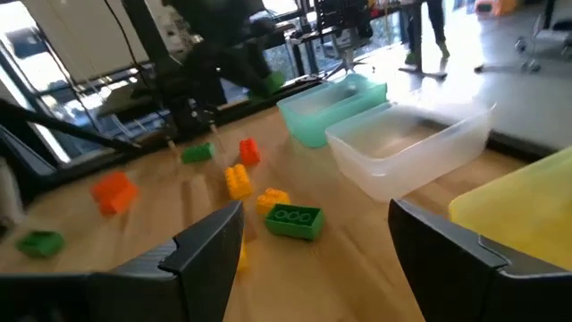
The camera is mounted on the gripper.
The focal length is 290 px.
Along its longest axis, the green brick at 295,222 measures 69 millimetres.
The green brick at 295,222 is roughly 38 millimetres across.
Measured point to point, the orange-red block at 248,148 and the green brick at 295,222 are 238 millimetres apart.
